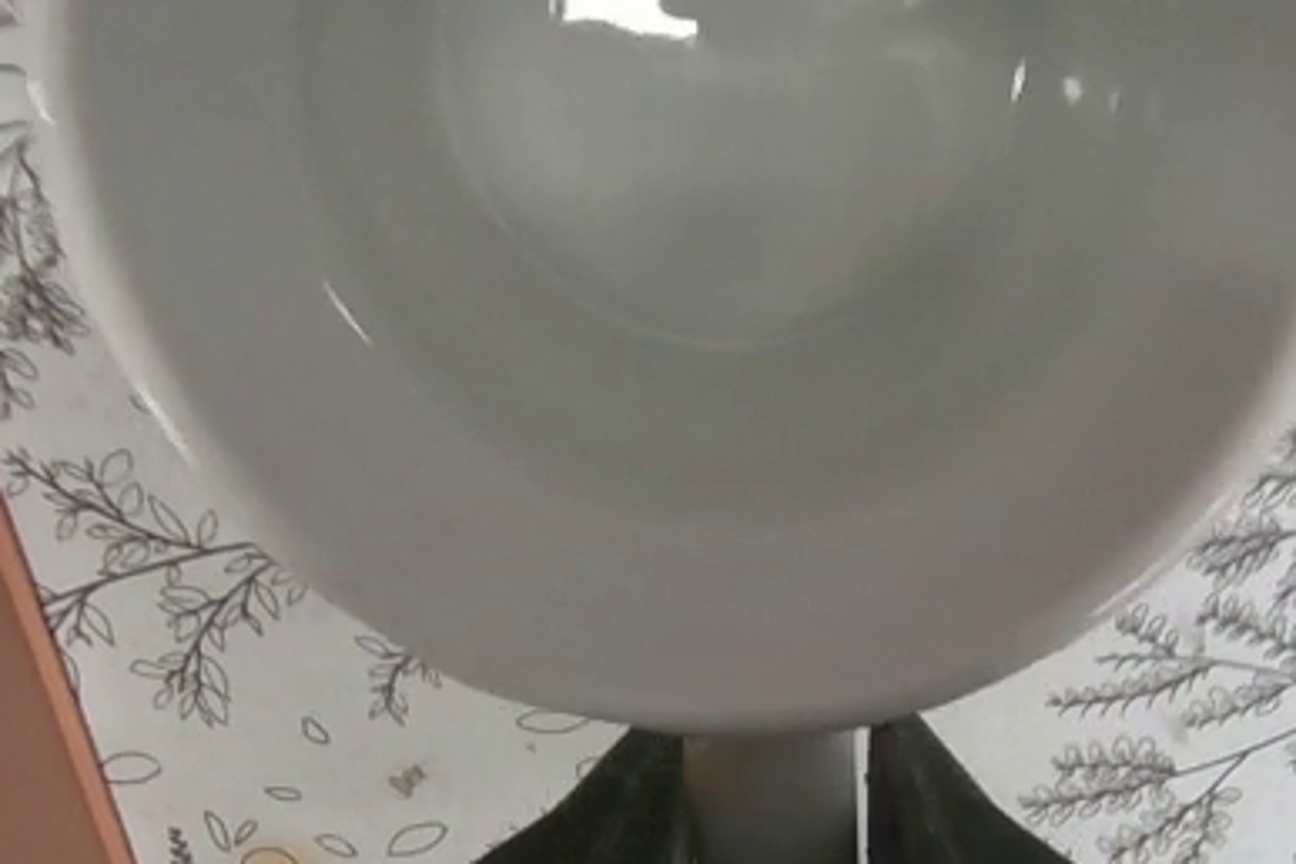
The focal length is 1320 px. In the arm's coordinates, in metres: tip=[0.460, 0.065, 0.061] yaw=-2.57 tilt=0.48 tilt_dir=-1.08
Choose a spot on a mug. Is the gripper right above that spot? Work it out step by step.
Mug: at (718, 222)
Going straight down, the gripper lands at: (779, 732)
Error right in the image ~ -0.006 m
Error up in the image ~ 0.054 m
Image right, in the arm's axes = (cos(yaw), sin(yaw)) = (cos(-2.57), sin(-2.57)) = (-0.841, -0.541)
Image up, in the arm's axes = (-sin(yaw), cos(yaw)) = (0.541, -0.841)
Move = error right * image right + error up * image up = -0.006 * (-0.841, -0.541) + 0.054 * (0.541, -0.841) = (0.034, -0.042) m
New position = tip + move = (0.460, 0.065) + (0.034, -0.042) = (0.494, 0.023) m
Distance to move = sqrt(0.034**2 + (-0.042)**2) = 0.054 m
Lined up (within 0.02 m)? 0.054 >= 0.02, so no
